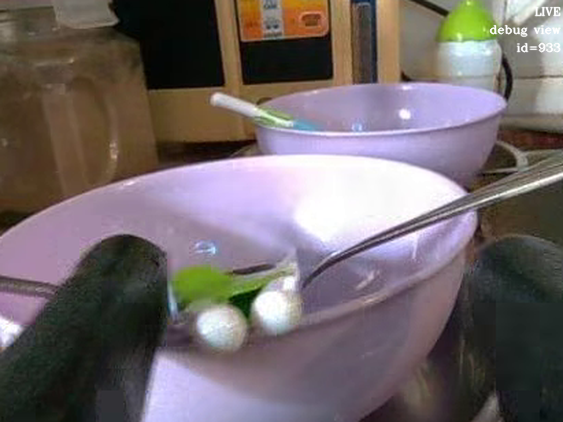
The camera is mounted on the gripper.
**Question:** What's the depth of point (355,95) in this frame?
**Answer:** Approximately 38.3cm

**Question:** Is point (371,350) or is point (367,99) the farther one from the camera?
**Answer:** Point (367,99)

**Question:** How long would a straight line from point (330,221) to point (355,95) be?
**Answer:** Approximately 18.4cm

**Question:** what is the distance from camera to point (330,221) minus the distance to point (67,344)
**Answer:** Approximately 15.6cm

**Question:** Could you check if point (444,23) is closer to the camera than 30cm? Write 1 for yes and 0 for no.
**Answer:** 0

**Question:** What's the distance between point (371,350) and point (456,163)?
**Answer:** Approximately 18.0cm

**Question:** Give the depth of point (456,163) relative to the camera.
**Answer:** Approximately 28.1cm

